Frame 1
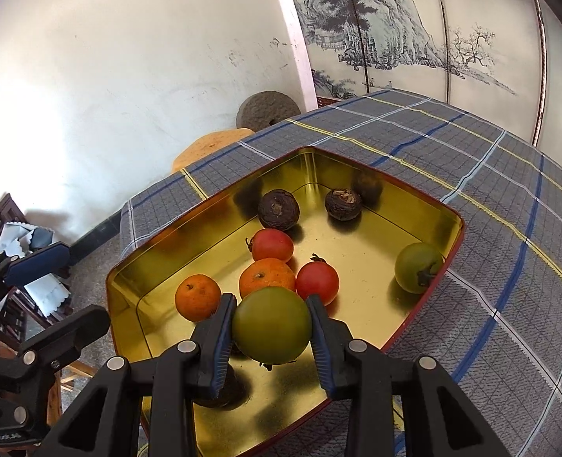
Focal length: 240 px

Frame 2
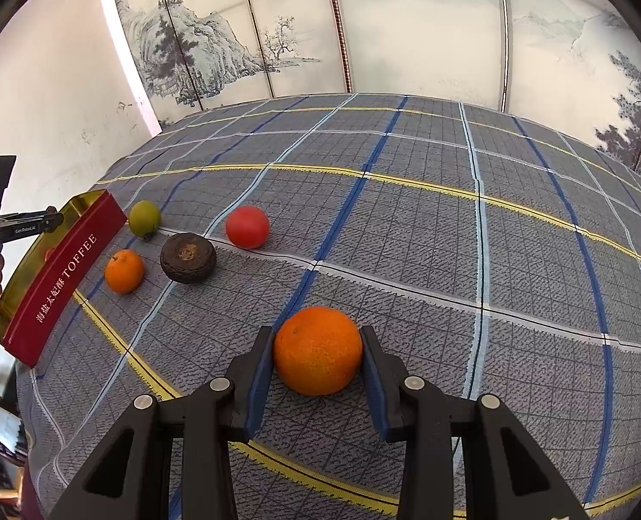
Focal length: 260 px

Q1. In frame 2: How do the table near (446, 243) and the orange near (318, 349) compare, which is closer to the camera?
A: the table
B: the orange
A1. B

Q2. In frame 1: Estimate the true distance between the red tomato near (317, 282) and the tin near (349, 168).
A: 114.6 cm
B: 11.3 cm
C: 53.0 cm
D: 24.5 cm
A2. B

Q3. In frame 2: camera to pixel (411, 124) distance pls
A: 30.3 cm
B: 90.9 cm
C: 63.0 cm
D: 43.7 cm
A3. A

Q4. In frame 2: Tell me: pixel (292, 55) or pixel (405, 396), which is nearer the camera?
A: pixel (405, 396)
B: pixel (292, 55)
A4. A

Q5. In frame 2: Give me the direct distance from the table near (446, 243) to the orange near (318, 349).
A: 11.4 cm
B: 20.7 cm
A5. A

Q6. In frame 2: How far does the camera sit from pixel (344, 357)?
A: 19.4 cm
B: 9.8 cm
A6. B

